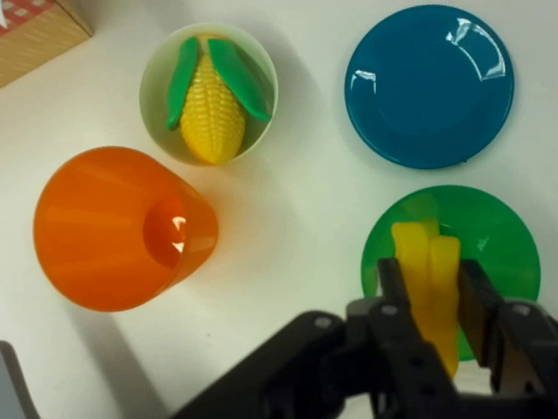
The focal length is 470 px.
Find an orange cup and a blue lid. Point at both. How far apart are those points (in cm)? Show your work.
Orange cup: at (103, 217), depth ≈ 25.8 cm
Blue lid: at (430, 89), depth ≈ 27.5 cm
Offset across the image ≈ 19.9 cm
Depth offset = 27.5 − 25.8 = 1.7 cm
Straight-line distance = √(offset across the image² + depth offset²) = √(19.9² + 1.7²) = 20.0 cm
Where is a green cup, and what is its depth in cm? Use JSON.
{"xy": [503, 235], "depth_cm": 20.3}
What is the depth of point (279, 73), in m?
0.289
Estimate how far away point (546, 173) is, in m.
0.272
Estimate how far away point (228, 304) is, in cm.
28.9
